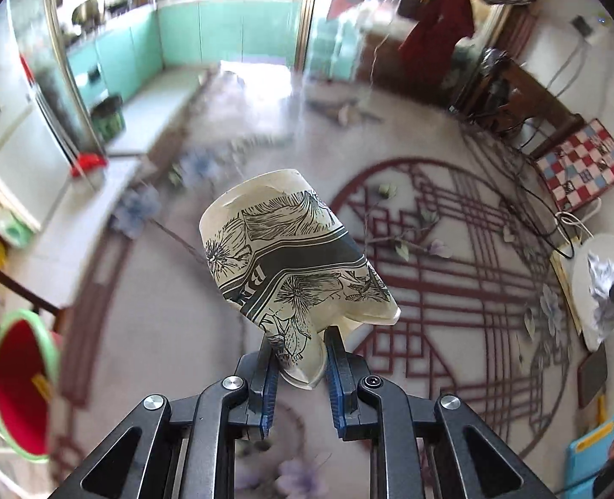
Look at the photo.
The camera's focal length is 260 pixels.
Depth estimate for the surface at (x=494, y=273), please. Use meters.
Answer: Somewhere near 0.264 meters.
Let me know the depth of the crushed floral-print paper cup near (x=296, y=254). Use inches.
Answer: The camera is 3.7 inches from the crushed floral-print paper cup near (x=296, y=254).
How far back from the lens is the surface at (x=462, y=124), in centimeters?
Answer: Close to 44.6 centimeters.
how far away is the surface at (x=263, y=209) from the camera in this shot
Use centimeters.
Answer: 8.8 centimeters, roughly.
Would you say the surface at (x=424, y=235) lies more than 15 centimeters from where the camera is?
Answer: Yes.
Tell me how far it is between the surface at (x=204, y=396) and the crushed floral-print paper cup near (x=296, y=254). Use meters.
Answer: Approximately 0.058 meters.
